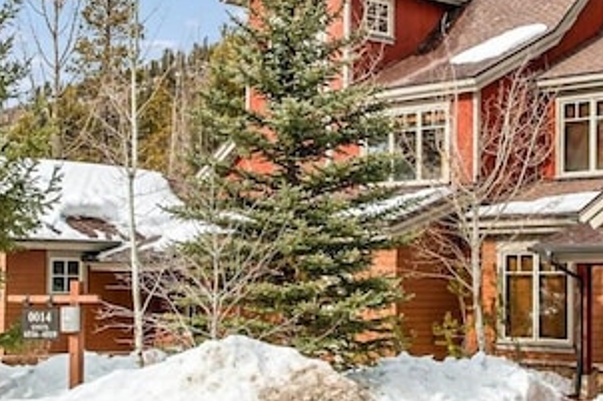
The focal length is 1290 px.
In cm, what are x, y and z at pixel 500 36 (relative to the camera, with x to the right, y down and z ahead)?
(428, -352, 2751)

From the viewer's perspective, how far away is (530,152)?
25.3 metres

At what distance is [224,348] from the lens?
1632 cm

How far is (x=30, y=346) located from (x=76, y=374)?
217 inches

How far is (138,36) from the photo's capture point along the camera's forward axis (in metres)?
22.3

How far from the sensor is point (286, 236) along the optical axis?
18719 millimetres

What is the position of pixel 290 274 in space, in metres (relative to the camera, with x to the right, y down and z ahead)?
(-0.17, 1.14, 20.03)

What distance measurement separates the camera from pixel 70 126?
51.3 meters

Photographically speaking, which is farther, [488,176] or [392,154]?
[488,176]

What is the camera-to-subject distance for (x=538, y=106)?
84.7 ft

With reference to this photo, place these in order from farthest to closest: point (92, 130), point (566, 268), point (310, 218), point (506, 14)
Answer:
point (92, 130), point (506, 14), point (566, 268), point (310, 218)

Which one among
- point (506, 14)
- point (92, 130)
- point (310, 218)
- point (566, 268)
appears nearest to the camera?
point (310, 218)

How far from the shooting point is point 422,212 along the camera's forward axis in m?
24.2

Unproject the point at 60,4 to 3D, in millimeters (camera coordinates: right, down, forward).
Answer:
(-8589, -6986, 45812)

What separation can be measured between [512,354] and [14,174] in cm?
996

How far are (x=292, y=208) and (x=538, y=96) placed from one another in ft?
29.0

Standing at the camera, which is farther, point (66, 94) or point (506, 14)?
point (66, 94)

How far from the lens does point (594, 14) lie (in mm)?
27598

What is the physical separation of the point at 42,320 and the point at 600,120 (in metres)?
12.2

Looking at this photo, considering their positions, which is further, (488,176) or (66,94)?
(66,94)

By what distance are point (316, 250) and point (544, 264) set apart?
266 inches

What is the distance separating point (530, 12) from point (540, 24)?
33.0 inches

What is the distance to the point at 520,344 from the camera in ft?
79.5
